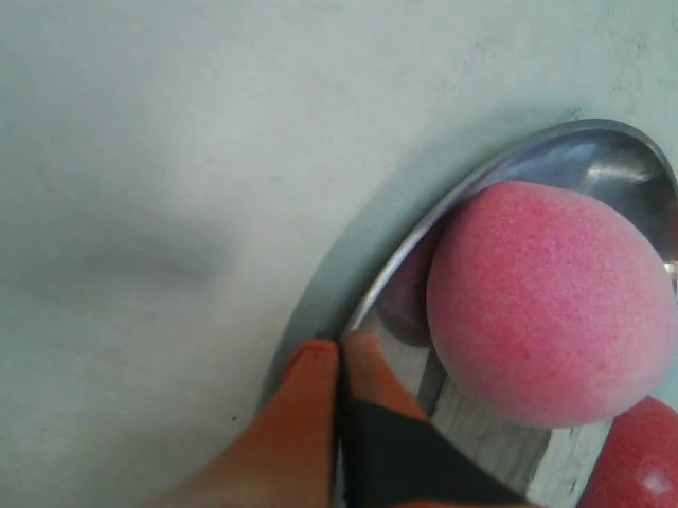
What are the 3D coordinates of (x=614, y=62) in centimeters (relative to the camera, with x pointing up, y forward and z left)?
(7.2, 22.6, -11.9)

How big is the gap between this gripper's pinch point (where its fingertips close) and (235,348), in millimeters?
48

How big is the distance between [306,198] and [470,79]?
74 mm

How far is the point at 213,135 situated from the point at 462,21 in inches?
3.68

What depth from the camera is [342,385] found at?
0.10 meters

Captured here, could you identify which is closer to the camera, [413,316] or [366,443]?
[366,443]

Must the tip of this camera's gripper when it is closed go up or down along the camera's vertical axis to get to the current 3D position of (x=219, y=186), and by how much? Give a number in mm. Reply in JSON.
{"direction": "up", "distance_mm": 44}

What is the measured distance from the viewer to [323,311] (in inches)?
6.72

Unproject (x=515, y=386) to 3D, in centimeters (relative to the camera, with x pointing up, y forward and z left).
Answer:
(-4.5, 15.2, -5.1)

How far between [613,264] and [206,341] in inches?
4.63

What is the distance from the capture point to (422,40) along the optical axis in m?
0.17

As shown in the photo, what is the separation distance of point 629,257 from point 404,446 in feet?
0.36

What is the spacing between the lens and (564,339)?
0.474 feet

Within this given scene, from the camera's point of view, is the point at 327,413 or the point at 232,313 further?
the point at 232,313

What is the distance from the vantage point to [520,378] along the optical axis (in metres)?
0.15

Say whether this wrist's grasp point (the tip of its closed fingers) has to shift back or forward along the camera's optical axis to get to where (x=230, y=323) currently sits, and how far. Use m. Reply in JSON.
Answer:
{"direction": "forward", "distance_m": 0.033}

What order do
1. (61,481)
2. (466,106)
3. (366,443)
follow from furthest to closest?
(466,106), (61,481), (366,443)

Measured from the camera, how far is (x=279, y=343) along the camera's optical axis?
0.16m

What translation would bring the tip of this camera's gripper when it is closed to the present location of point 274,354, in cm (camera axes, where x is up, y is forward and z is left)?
(-0.7, 4.5, 2.1)

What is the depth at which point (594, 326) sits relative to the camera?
144 mm

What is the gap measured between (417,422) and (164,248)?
0.276 feet

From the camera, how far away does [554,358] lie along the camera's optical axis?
0.476ft

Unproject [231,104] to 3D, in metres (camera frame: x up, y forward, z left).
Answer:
(0.033, 0.137, 0.028)

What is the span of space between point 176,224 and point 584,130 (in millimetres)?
147

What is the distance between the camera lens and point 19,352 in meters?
0.12

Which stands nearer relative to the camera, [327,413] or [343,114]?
[327,413]

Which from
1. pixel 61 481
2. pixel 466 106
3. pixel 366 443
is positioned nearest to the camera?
pixel 366 443
